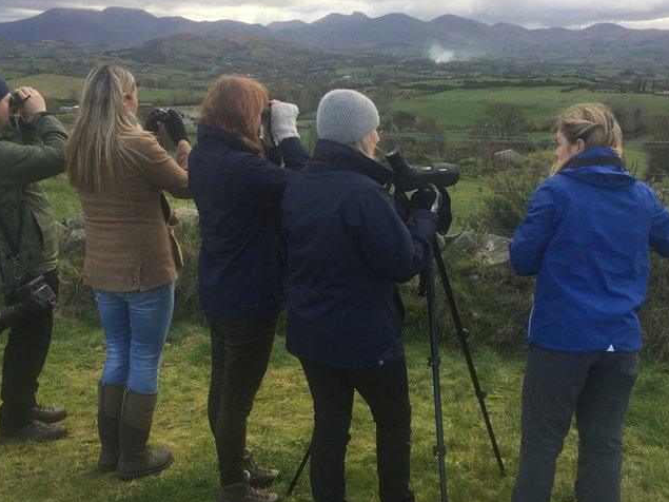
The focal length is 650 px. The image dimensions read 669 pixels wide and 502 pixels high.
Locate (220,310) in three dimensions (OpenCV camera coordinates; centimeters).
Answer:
(-54, 29, 311)

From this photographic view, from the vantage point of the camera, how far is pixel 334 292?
8.69 ft

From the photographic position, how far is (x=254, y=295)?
3.07 metres

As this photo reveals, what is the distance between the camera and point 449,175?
2.96m

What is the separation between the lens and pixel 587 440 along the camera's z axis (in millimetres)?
2835

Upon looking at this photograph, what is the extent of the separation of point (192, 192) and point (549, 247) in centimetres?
169

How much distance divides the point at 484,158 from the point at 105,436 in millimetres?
6404

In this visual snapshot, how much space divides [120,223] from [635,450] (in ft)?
11.4

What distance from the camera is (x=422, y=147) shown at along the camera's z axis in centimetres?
1008

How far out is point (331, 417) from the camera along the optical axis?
2.88 meters

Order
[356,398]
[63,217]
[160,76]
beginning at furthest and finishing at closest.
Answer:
[160,76]
[63,217]
[356,398]

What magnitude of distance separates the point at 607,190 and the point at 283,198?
4.44 ft

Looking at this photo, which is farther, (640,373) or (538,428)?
(640,373)

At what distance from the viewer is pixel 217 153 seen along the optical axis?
298 cm

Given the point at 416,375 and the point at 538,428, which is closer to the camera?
the point at 538,428

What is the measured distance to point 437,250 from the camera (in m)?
3.10

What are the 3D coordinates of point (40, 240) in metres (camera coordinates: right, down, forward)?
(-1.73, -0.06, 3.87)

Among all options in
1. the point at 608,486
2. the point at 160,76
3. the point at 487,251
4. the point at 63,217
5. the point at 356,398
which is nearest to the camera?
the point at 608,486

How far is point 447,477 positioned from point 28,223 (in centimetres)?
287

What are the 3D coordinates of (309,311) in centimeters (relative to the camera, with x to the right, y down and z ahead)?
(-11, 25, 273)

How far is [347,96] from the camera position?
2.67 metres

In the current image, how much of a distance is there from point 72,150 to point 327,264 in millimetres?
1520

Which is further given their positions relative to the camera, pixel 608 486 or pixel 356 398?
pixel 356 398
